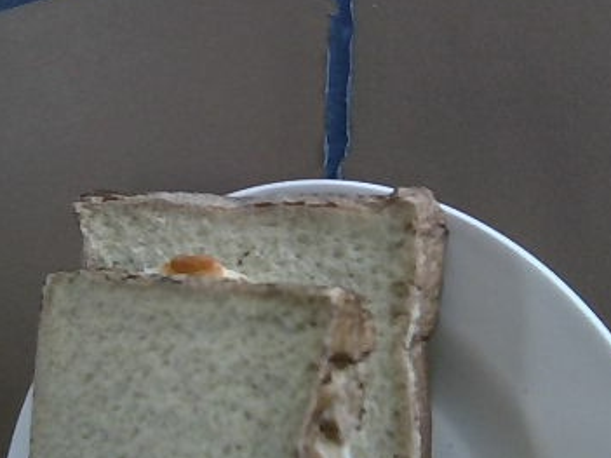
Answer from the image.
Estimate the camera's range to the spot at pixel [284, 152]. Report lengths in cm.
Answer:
About 27.7 centimetres
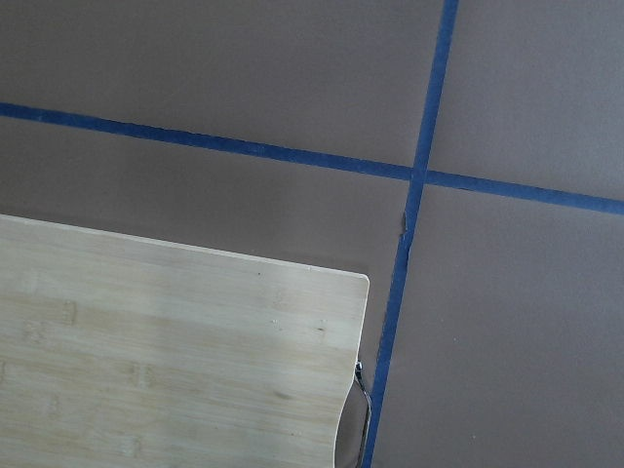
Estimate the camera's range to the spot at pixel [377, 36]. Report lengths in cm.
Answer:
About 32.9 centimetres
